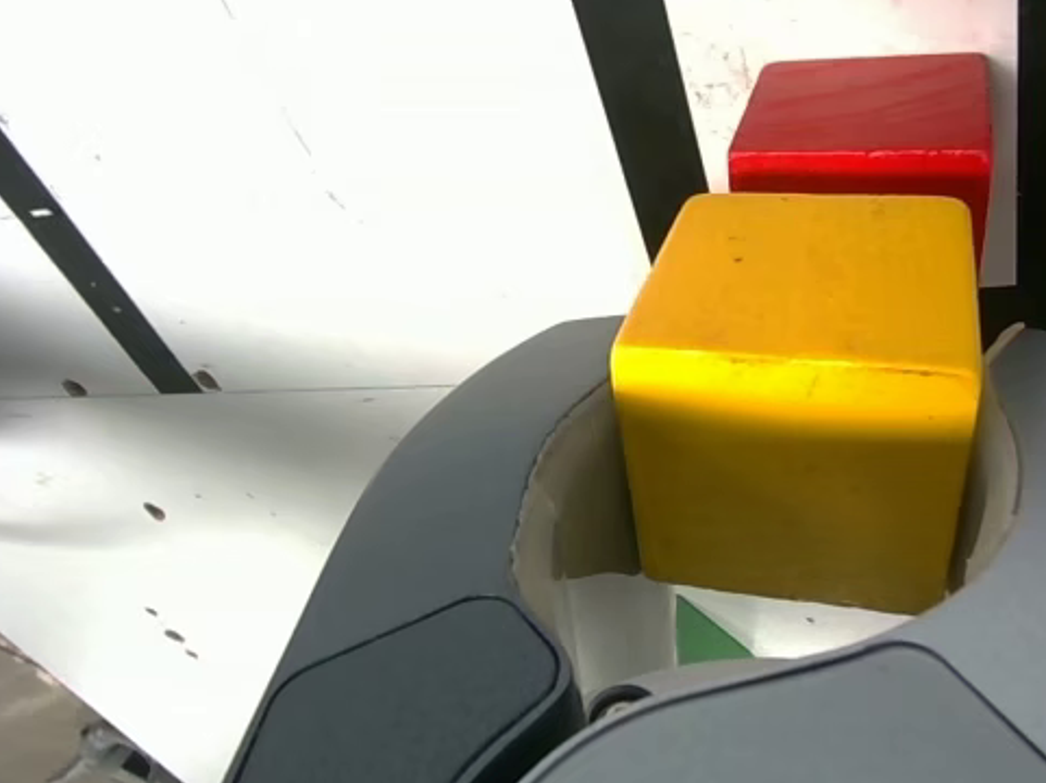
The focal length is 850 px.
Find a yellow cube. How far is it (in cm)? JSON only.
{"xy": [797, 357], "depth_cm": 8.9}
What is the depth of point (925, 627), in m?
0.06
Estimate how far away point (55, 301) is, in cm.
26.9
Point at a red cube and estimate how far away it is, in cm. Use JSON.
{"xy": [844, 125], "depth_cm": 13.4}
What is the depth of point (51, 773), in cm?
306.5
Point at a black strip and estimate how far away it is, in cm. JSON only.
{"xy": [168, 370], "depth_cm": 27.7}
